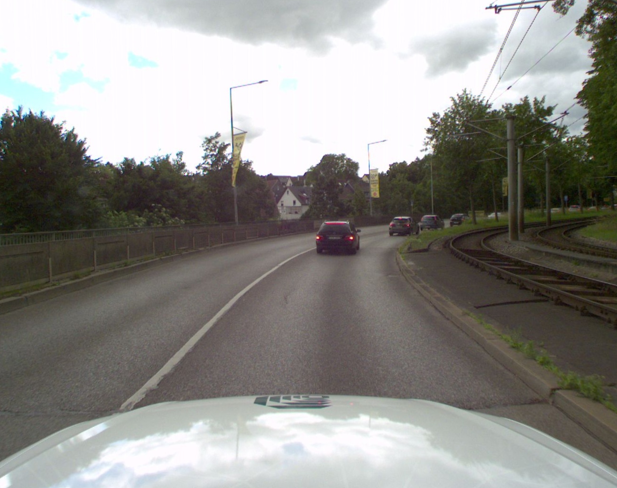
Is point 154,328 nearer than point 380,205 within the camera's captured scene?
Yes

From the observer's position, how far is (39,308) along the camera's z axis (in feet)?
25.8

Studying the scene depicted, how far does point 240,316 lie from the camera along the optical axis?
7.29 meters

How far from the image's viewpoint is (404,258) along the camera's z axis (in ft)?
54.4

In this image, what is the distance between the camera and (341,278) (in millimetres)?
12168

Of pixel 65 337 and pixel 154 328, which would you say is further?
pixel 154 328

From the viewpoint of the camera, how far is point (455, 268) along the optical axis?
12341 millimetres

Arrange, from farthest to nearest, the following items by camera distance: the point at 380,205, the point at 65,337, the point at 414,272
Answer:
the point at 380,205
the point at 414,272
the point at 65,337

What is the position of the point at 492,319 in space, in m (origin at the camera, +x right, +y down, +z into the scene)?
(2.51, 1.01, 6.56)

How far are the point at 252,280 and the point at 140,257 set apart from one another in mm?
5288

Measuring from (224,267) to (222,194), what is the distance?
2353 centimetres

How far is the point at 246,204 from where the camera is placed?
3956 cm

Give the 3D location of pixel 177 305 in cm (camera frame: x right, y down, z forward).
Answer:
(-241, 109, 833)

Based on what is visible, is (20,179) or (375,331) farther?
(20,179)

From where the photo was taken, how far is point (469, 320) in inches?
260

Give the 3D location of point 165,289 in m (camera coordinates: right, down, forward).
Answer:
(-3.20, 0.99, 10.04)

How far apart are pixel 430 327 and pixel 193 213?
29.2 meters

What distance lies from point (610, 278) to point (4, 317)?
12.2m

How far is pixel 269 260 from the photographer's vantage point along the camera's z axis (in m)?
17.3

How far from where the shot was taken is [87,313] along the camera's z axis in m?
7.61

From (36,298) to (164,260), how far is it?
7.37 metres

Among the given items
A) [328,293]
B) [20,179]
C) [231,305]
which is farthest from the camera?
[20,179]

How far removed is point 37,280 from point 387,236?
28312 millimetres
